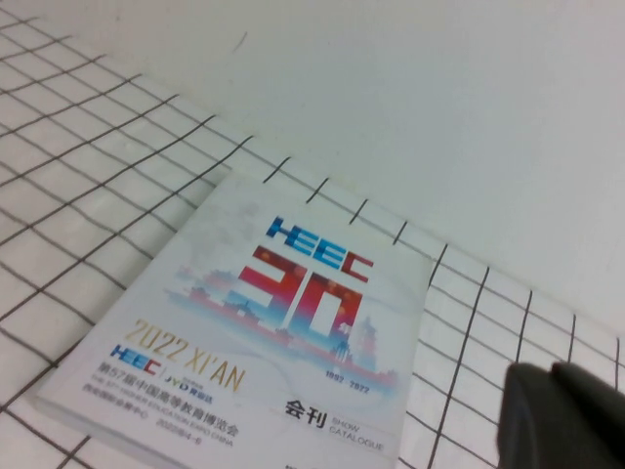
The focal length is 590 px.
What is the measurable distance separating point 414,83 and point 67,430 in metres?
0.42

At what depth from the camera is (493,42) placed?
1.703ft

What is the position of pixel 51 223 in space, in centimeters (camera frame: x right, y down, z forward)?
(-20.1, -1.9, 46.4)

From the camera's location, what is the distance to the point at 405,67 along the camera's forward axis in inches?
22.18

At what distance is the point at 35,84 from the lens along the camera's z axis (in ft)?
1.94

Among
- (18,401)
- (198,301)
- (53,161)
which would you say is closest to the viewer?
(18,401)

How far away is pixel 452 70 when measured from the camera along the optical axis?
0.55 m

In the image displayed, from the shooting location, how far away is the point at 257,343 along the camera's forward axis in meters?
0.43

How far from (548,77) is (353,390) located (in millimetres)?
316

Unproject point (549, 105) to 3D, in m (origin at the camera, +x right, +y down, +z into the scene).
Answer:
(0.210, -0.126, 0.527)

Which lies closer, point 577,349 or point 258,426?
point 258,426

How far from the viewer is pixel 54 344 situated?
38.9 cm

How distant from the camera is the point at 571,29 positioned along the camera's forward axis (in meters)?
0.49

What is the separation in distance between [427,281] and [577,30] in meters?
0.25

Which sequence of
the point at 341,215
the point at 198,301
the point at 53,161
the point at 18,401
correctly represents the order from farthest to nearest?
the point at 341,215 → the point at 53,161 → the point at 198,301 → the point at 18,401

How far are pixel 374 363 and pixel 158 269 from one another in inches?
7.10

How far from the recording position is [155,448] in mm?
347

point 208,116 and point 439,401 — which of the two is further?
point 208,116

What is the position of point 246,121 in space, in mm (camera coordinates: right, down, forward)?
(-72, -142, 667)

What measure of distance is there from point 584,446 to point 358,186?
1.882 feet

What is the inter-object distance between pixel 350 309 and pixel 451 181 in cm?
19.7

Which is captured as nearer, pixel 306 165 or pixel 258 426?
pixel 258 426

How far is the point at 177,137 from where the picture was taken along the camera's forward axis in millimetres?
613
